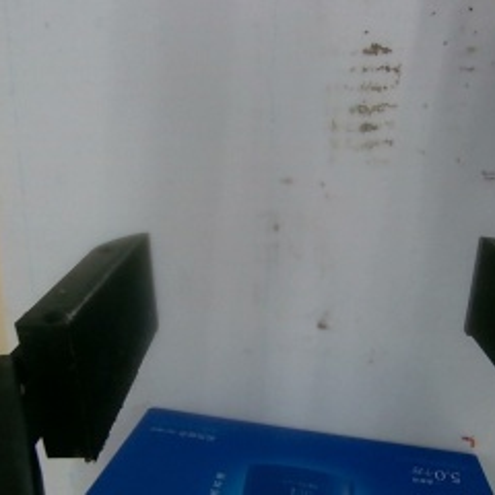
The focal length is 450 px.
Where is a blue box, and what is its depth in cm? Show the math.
Location: (190, 454)
Endpoints: (120, 451), (442, 451)
Size in pixels = 442 - 120 = 322 px
Physical size ≈ 22.3 cm
Distance from the camera = focal length · physical size / size in pixels = 450 · 22.3 / 322 = 31.2 cm
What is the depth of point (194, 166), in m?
0.297
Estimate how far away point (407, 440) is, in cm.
32.1
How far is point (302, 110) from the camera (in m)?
0.280
